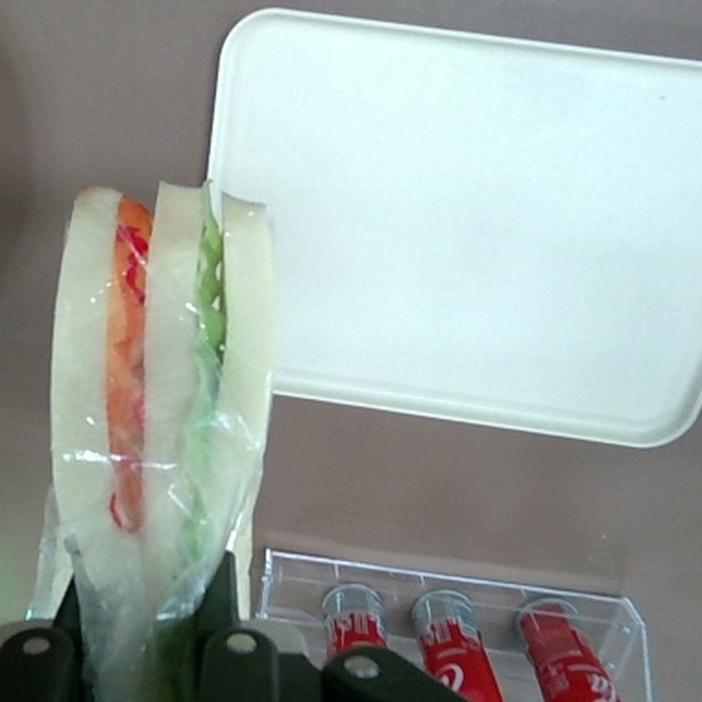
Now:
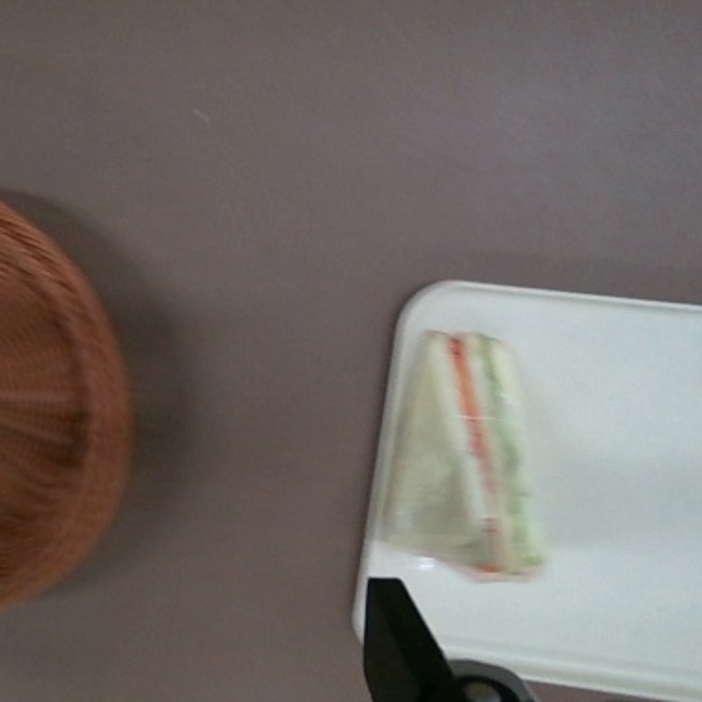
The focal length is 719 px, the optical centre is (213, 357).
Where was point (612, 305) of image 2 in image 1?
[424, 37]
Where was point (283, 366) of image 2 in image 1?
[114, 99]
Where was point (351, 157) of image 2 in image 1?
out of view
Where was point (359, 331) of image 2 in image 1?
[185, 63]
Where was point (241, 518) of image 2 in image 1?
hidden
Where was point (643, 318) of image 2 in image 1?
[453, 51]
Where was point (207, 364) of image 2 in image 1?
[43, 97]
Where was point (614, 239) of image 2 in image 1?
out of view
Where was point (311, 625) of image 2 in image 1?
hidden
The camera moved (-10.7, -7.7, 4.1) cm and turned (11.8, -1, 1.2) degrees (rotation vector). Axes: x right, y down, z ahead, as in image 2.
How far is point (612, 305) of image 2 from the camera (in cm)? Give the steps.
Match in image 1: (424, 37)
Lens distortion: small
With the camera's turn undone = (424, 37) rotated by (-11.8, 1, -1.2) degrees = (418, 196)
Disparity in x = 418 - 612 = -194 px
Pixels from centre = 418 - 213 = 205 px
Depth = (focal length * move right - pixels from centre * move ahead) / disparity = (719 * (-10.7) - 205 * 4.1) / (-194) = (-7693.3 - 840.5) / (-194) = -8533.8 / (-194) = 44.0 cm
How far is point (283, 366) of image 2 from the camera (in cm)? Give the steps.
Match in image 1: (114, 99)
Lens distortion: small
With the camera's turn undone = (114, 99) rotated by (-11.8, 1, -1.2) degrees = (128, 259)
Disparity in x = 128 - 283 = -155 px
Pixels from centre = 128 - 213 = -85 px
Depth = (focal length * move right - pixels from centre * move ahead) / disparity = (719 * (-10.7) - (-85) * 4.1) / (-155) = (-7693.3 - (-348.5)) / (-155) = -7344.8 / (-155) = 47.4 cm
